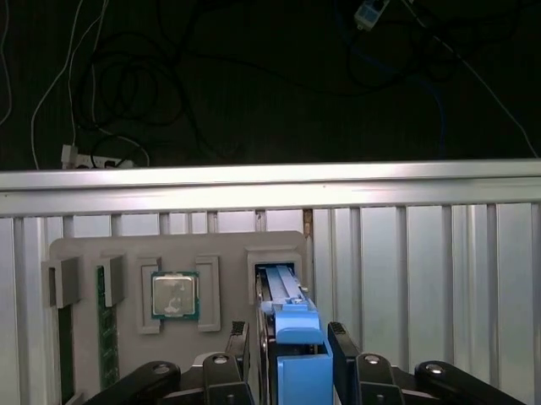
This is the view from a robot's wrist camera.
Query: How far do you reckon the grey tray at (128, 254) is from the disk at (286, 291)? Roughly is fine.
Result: 15 cm or so.
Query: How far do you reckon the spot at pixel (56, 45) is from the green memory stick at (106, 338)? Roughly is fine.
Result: 121 cm or so.
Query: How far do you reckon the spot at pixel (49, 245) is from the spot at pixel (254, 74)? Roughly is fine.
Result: 96 cm or so.
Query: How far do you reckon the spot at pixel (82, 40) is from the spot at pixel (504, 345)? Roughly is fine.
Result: 133 cm or so.
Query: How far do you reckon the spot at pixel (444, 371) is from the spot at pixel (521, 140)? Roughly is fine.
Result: 135 cm or so.
